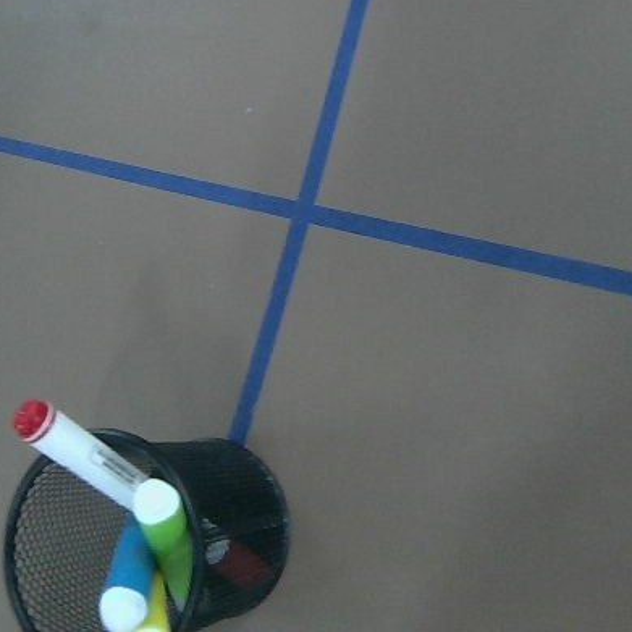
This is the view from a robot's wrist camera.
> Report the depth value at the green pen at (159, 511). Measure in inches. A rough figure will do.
10 inches
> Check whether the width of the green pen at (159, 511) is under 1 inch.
Yes
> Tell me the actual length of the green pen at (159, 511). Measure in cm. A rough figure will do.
4 centimetres
